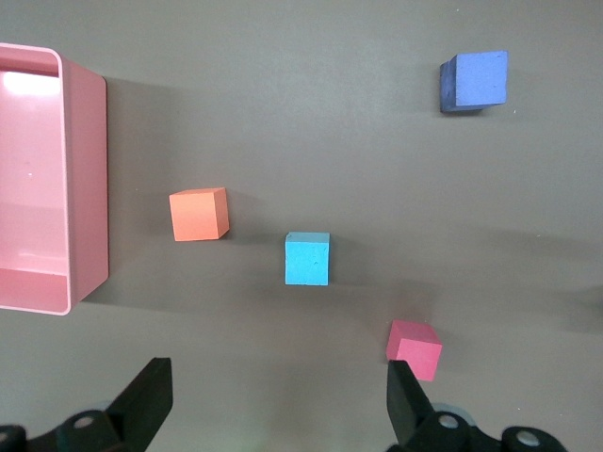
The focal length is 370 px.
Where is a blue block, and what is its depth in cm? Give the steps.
Pixel: (474, 77)
Endpoints: (440, 81), (506, 81)
Size in pixels = 506 - 440 = 66 px
True size ≈ 7.7 cm
Distance from the camera = focal length × true size / size in pixels = 370 × 7.7 / 66 = 43.2 cm
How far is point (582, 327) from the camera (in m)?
0.551
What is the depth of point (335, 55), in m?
0.484
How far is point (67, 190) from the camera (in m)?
0.432
